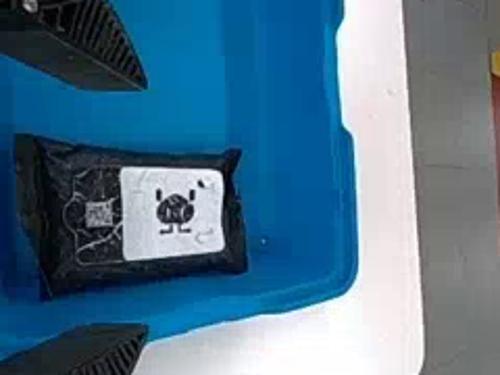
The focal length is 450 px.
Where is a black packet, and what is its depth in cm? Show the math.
Location: (132, 213)
Opposite edges: (21, 216), (241, 203)
Size in the image = sqrt((241 - 21)^2 + (216 - 203)^2) = 220 px
Physical size: about 13.5 cm
Depth = focal length * physical size / size in the image = 450 * 13.5 / 220 = 27.6 cm
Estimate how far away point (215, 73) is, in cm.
35.7
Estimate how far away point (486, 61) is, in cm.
228.0
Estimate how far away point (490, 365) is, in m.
2.244
